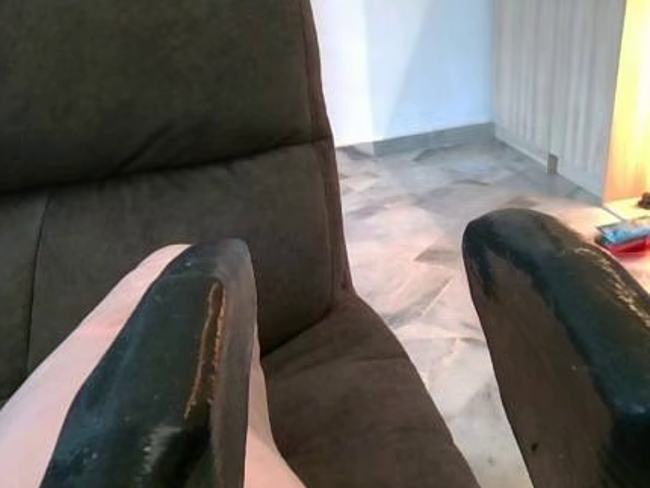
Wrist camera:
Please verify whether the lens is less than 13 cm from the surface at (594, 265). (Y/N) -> Y
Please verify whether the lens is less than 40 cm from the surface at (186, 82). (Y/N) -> N
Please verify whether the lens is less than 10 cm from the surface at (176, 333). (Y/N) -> Y
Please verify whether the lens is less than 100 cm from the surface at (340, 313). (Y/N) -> Y
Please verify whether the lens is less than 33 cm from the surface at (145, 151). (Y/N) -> N
